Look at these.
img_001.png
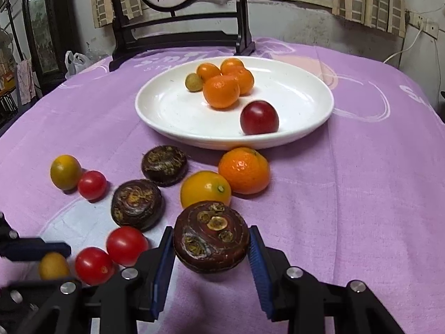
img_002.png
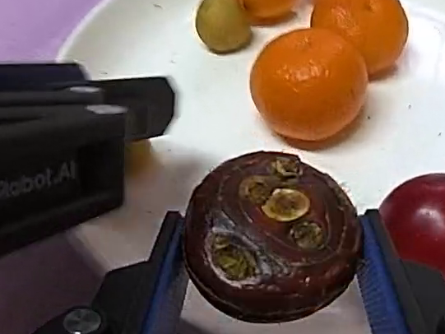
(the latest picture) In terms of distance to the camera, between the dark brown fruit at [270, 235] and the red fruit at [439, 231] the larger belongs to the red fruit.
